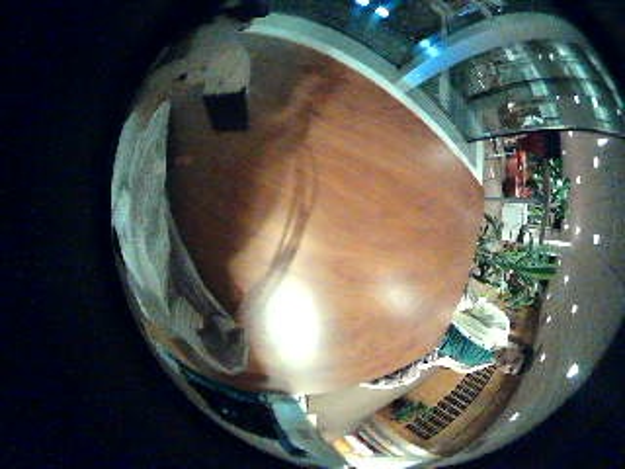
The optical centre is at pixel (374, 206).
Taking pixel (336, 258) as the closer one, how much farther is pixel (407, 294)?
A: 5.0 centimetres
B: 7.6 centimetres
B
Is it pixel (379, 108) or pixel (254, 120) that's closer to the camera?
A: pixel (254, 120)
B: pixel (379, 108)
A
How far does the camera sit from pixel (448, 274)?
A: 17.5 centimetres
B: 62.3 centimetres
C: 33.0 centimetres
C
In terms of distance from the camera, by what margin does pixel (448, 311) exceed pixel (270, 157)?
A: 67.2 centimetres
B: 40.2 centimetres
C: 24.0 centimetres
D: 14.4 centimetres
C
